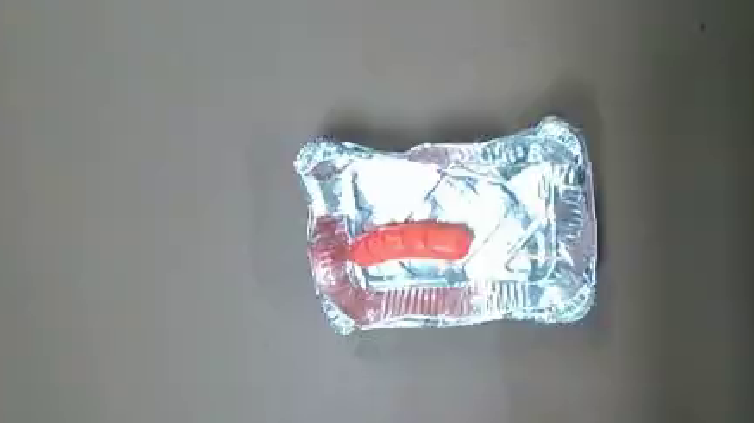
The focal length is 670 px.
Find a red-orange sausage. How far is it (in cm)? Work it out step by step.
Pixel: (423, 239)
Edges: (350, 247), (472, 237)
Apparent span = √((472 - 350)² + (247 - 237)²) = 122 px
Real span ≈ 10.3 cm
Distance = focal length × real span / apparent span = 670 × 10.3 / 122 = 56.6 cm
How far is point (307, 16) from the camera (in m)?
0.528
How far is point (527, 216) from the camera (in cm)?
55.7
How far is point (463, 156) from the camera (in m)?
0.518
